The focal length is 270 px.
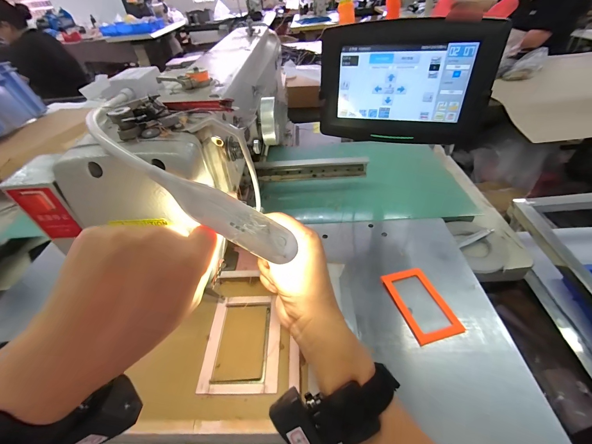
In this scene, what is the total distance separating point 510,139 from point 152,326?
1.24 m

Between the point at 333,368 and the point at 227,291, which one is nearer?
the point at 333,368

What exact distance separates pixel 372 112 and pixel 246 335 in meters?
0.34

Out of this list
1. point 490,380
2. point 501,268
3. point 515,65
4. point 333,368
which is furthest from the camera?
point 515,65

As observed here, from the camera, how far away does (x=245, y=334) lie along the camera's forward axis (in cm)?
36.0

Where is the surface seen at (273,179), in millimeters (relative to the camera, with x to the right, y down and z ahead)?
(-49, -92, 587)

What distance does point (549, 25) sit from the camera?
53.36 inches

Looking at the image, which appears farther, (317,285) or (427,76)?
(427,76)

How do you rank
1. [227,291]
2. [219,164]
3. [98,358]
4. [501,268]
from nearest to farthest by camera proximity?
[98,358] → [219,164] → [227,291] → [501,268]

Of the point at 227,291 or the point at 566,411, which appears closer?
the point at 227,291

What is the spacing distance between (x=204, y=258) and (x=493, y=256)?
58.8 cm

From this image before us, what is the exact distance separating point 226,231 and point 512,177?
115.2 cm

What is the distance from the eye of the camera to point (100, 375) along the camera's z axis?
6.06 inches

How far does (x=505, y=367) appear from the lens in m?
0.31

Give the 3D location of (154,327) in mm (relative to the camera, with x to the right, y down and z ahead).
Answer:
(-86, 64, 166)

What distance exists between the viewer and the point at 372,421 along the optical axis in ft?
0.67

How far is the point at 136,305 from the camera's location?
0.16 meters

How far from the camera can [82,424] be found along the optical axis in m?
0.17

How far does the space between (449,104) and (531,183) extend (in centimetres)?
98.7

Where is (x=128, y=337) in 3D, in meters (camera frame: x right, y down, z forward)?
(-0.097, 0.067, 0.158)

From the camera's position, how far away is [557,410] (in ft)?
1.87

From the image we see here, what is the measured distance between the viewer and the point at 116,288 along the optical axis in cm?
15.6

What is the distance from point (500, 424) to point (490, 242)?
0.39m
